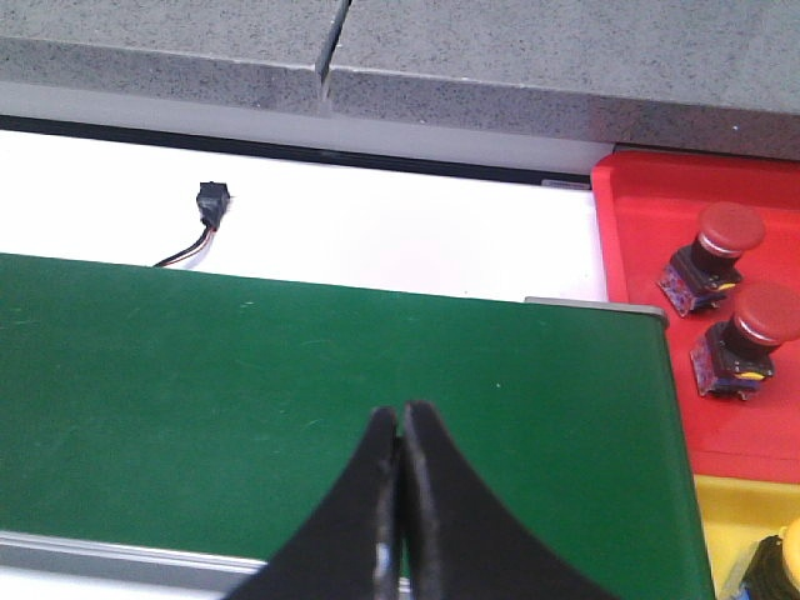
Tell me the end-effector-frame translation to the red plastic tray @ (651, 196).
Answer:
Right 0.193 metres, down 0.033 metres, forward 0.378 metres
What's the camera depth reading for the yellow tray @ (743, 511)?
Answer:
0.330 metres
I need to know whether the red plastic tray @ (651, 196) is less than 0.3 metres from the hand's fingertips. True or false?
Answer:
False
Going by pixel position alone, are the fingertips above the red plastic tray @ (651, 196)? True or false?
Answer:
False
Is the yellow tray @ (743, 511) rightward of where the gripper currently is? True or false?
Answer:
True
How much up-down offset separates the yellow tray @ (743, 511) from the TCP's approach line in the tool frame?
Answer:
Down 0.157 metres
